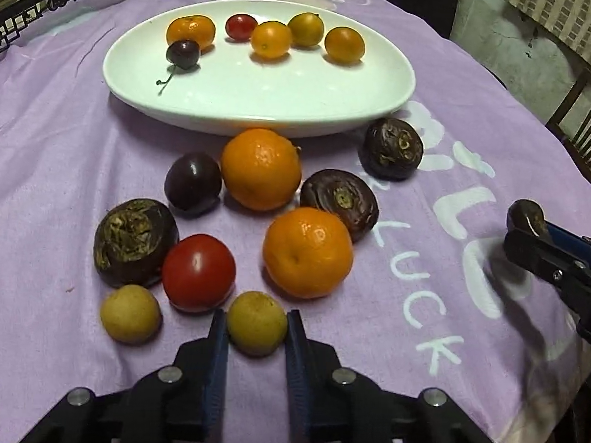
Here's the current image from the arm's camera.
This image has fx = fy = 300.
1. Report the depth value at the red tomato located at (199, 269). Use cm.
I'd say 11.3 cm.
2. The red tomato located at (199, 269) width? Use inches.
That'd be about 1.2 in.
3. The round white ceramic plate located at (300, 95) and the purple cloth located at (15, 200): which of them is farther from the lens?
Farther: the round white ceramic plate
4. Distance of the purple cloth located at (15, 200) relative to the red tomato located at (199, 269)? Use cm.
Looks like 15.0 cm.
